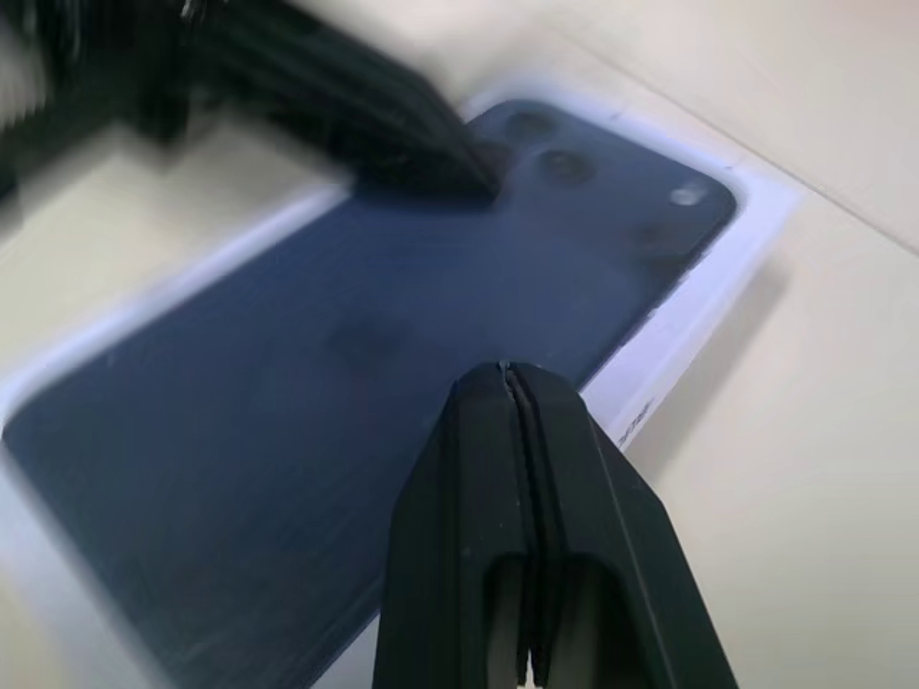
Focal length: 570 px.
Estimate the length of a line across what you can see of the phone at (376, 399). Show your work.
Physical size: about 15.6 cm
Edges: (102, 588), (705, 175)
Size in pixels = sqrt((705 - 102)^2 + (588 - 175)^2) = 731 px
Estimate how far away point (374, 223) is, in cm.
13.2
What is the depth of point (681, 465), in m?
0.133
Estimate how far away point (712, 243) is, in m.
0.133
